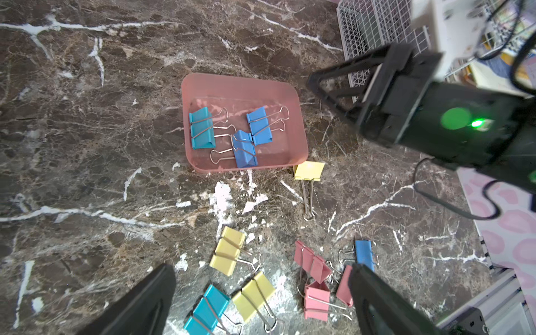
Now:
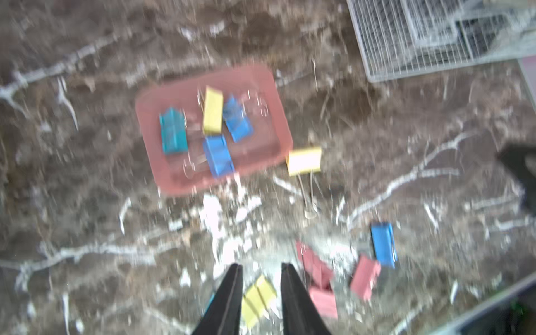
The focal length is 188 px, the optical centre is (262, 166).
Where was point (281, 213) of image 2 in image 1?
[283, 212]
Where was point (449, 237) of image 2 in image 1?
[409, 261]
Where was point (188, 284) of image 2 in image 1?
[184, 267]
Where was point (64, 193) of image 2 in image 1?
[68, 143]
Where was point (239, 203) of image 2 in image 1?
[248, 195]
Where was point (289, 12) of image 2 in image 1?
[306, 56]
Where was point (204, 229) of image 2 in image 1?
[212, 212]
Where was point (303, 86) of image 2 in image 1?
[311, 112]
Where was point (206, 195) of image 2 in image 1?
[219, 181]
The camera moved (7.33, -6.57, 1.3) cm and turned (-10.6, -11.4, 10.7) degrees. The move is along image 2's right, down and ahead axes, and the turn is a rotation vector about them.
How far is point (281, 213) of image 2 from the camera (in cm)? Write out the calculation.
Match in image 1: (283, 212)
Lens distortion: small
Corrected for the turn = (283, 212) rotated by (10.6, 11.4, -10.7) degrees = (326, 169)
Shift in x = 326 - 281 = 45 px
Pixels from centre = 326 - 262 = 64 px
Depth = (focal length * move right - pixels from centre * move ahead) / shift = (188 * 7.33 - 64 * 1.3) / 45 = (1378.04 - 83.2) / 45 = 1294.84 / 45 = 28.8 cm
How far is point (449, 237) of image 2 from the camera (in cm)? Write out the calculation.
Match in image 1: (409, 261)
Lens distortion: small, but non-square pixels can throw off triangulation
Estimated depth: about 31.6 cm
